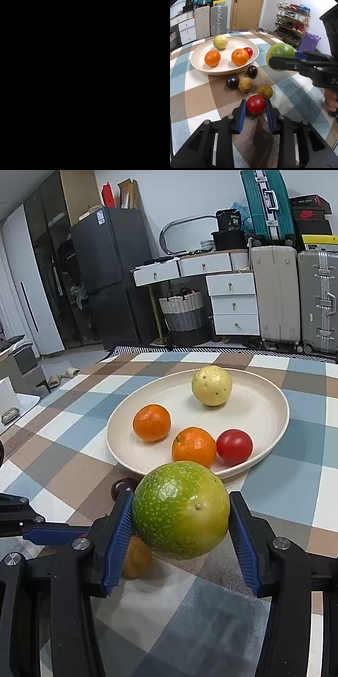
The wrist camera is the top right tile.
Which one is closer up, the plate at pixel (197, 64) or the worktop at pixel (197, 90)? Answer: the worktop
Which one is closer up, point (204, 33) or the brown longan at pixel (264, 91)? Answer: the brown longan at pixel (264, 91)
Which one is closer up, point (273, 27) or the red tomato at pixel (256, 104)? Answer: the red tomato at pixel (256, 104)
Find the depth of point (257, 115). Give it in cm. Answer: 14.4 cm
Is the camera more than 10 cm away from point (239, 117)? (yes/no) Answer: no
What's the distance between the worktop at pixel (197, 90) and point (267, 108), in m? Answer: 0.162 m
